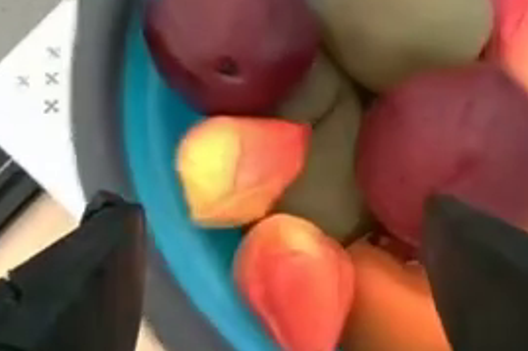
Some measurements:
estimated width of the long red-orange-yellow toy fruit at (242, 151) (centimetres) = 3.2
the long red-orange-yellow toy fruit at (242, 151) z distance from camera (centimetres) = 15.6
